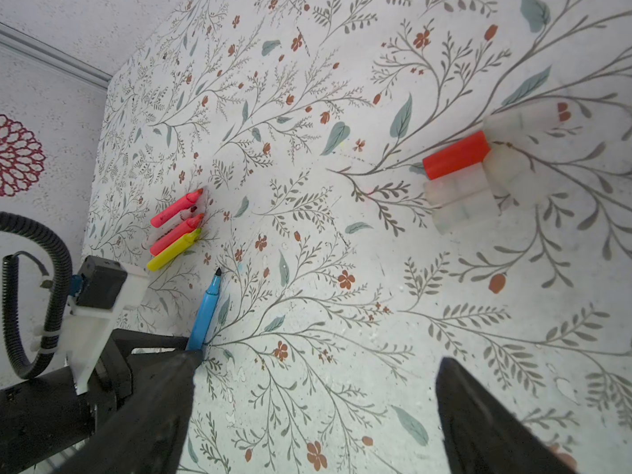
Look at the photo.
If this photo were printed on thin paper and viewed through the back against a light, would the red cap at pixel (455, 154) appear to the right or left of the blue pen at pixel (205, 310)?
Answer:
left
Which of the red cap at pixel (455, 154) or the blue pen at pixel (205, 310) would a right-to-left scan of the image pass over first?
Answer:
the red cap
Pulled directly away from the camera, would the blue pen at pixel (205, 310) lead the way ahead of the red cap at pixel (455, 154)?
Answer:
yes
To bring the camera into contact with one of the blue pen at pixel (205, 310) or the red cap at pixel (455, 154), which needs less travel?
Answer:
the red cap
